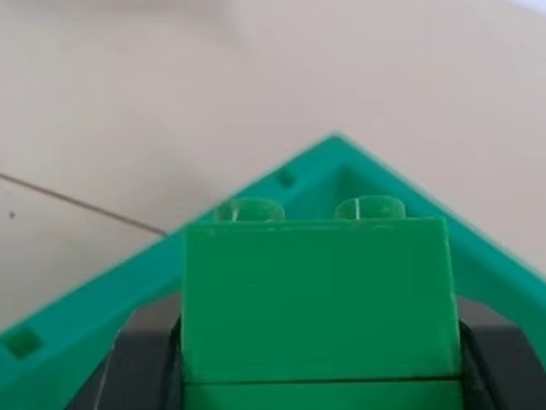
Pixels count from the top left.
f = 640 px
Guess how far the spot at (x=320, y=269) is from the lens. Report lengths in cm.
7.8 centimetres
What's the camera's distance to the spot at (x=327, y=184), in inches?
7.7 inches
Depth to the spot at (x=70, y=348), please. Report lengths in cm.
12.8 centimetres
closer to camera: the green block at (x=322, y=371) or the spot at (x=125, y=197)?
the green block at (x=322, y=371)
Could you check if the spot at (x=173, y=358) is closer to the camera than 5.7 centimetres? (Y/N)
N
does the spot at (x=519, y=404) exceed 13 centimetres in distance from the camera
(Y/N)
N
